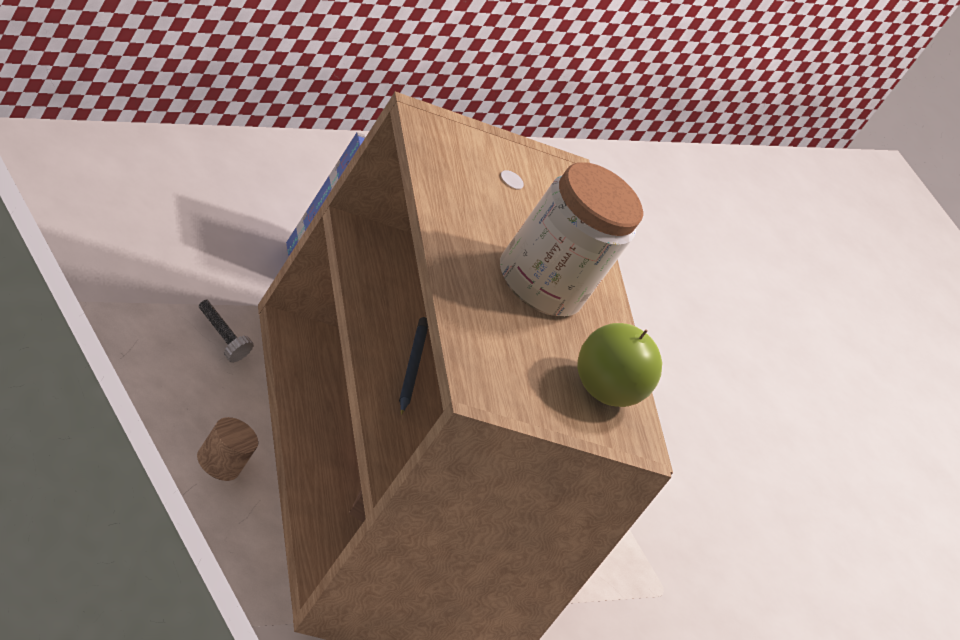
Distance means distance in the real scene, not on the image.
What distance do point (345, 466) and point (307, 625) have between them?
0.718 ft

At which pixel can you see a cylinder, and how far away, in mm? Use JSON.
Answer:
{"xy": [227, 449], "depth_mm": 2364}

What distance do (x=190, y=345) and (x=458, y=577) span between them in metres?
0.395

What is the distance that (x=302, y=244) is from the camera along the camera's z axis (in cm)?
253.6

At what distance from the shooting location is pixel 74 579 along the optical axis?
6.662 feet

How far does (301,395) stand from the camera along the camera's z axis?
251.0cm

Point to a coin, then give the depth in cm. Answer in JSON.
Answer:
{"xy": [511, 180], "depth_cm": 242.6}

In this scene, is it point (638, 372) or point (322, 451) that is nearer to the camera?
point (638, 372)

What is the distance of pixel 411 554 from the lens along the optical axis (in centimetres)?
224.8

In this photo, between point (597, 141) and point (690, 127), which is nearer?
point (597, 141)

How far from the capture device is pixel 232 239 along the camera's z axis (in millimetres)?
2653

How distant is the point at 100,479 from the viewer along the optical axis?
2.002 metres

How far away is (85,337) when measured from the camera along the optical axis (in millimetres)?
2029

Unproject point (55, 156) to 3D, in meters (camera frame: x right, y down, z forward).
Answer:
(-0.420, -0.162, 2.603)

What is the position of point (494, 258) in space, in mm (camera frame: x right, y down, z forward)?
(13, -54, 2325)

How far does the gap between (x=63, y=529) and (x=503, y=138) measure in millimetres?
648

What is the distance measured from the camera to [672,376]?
2.881 m

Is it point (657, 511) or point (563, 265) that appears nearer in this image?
point (563, 265)

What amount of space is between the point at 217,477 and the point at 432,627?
0.800ft
